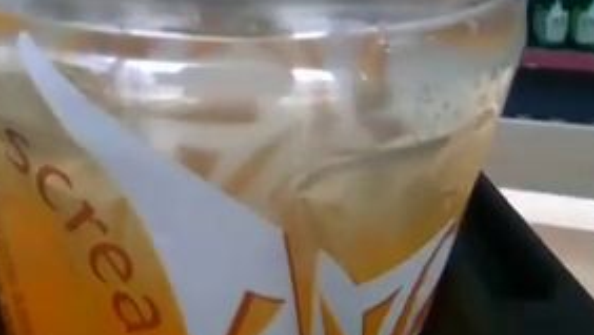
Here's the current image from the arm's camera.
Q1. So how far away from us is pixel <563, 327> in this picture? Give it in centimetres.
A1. 8.3 cm

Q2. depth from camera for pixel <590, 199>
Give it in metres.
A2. 0.402 m

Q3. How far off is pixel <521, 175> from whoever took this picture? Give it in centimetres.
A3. 42.7 cm

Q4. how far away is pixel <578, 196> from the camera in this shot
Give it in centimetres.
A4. 40.4 cm

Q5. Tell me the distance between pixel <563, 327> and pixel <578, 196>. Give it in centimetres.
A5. 34.2 cm

